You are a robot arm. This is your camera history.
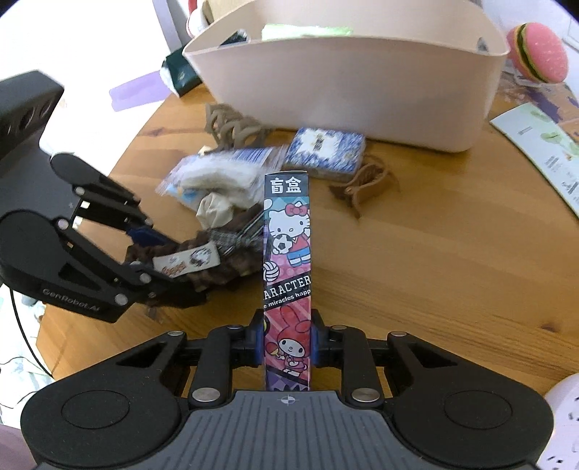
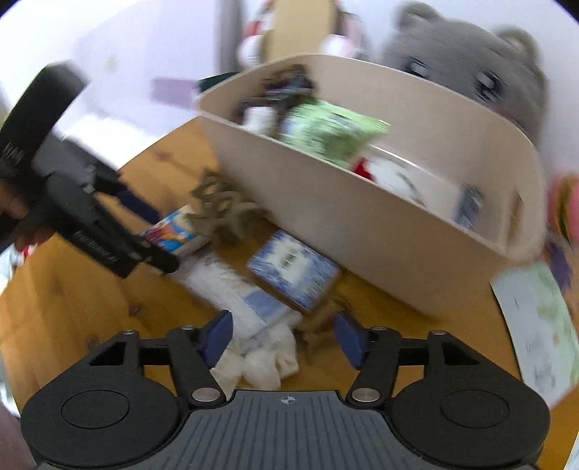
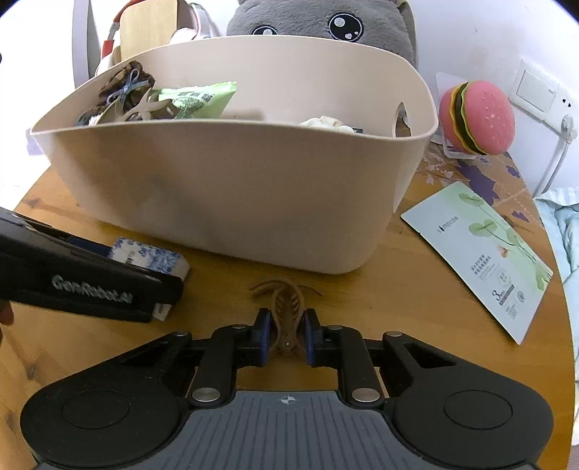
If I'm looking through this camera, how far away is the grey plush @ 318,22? 235 mm
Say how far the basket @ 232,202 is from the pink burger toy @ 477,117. 265 mm
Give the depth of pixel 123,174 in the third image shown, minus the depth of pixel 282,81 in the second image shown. -129 mm
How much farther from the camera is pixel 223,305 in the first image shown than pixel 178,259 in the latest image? 40 mm
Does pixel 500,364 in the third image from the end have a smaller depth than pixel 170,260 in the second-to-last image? yes
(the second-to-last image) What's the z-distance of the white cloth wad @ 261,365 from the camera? 197 mm
